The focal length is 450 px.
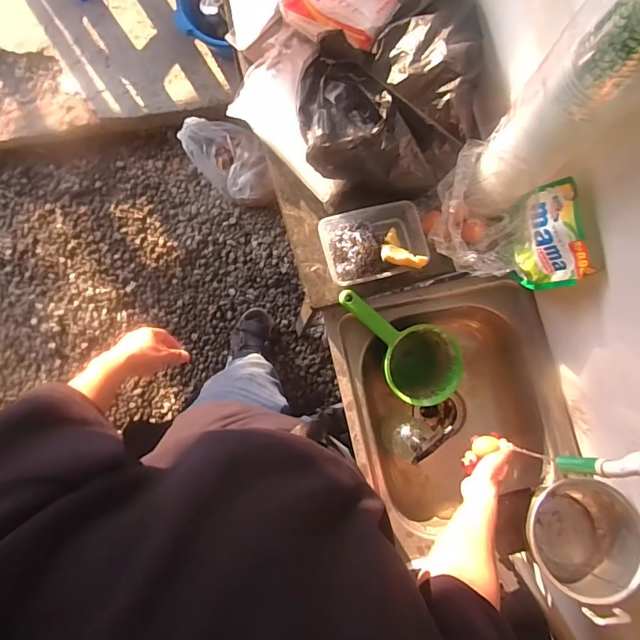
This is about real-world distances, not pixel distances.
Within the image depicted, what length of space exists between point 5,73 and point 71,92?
221mm

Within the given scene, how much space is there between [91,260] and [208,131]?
0.555 m

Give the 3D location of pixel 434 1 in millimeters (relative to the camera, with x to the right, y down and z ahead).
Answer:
(192, -530, 742)

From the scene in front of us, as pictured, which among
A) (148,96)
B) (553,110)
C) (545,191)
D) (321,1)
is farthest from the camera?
(148,96)

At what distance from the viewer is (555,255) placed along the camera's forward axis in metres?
0.660

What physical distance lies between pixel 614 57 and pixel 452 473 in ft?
2.444

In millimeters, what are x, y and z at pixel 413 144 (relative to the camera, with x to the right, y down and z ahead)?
(152, -282, 719)

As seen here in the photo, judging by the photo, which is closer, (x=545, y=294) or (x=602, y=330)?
(x=602, y=330)

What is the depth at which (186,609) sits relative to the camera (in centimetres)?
22.2

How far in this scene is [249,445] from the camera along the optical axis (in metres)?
0.404

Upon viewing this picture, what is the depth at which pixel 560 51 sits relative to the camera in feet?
1.545

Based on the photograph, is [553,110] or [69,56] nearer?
[553,110]

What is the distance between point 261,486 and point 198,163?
139.1 cm

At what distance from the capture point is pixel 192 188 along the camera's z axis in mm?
1546

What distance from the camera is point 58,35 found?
1493mm

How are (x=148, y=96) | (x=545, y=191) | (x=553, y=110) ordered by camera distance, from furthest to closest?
(x=148, y=96) > (x=545, y=191) > (x=553, y=110)

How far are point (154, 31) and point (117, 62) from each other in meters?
0.170

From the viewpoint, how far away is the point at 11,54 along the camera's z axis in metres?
1.500

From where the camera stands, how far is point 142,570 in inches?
9.21

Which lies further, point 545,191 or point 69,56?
point 69,56

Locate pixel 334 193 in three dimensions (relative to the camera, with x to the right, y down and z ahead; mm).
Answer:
(27, -220, 791)

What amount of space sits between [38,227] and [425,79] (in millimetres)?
1338

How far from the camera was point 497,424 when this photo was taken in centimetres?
89.3
